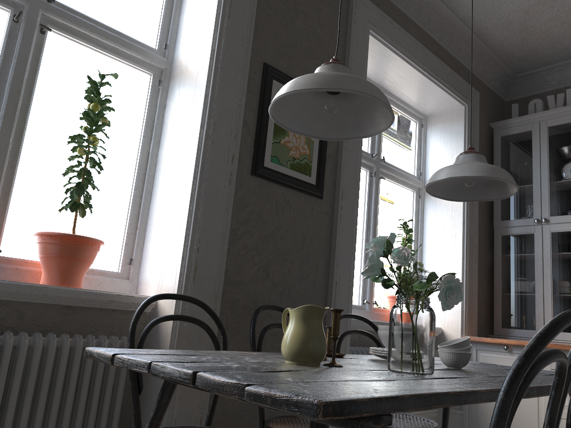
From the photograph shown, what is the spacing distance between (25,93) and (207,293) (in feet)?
3.81

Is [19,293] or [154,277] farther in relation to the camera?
[154,277]

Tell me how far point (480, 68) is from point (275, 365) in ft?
13.0

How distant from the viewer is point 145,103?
255 cm

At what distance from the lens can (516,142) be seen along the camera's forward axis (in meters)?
4.30

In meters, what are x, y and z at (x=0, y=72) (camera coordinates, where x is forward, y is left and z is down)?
(2.05, 1.27, -0.59)

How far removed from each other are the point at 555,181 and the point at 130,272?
334cm

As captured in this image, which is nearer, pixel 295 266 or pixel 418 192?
pixel 295 266

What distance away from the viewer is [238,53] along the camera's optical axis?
2.43 metres

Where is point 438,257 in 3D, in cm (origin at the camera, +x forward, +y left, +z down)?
(409, -109, 36)

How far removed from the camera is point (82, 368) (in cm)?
194

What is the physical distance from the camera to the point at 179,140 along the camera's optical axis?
2377 mm

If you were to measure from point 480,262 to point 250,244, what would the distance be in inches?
97.8

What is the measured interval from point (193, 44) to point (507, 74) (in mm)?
3313

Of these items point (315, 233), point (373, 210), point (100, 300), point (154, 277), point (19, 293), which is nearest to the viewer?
point (19, 293)

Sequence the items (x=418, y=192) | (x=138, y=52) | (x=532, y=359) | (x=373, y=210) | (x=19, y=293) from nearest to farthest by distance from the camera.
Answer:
(x=532, y=359), (x=19, y=293), (x=138, y=52), (x=373, y=210), (x=418, y=192)

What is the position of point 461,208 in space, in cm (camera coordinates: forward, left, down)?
(404, -126, -4)

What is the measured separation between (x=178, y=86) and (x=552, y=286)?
10.3ft

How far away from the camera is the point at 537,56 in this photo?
4.33 metres

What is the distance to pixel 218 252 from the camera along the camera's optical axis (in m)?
2.24

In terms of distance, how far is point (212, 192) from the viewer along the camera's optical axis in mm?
2246

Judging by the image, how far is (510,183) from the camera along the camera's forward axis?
6.41 feet

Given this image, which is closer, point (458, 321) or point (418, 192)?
point (458, 321)
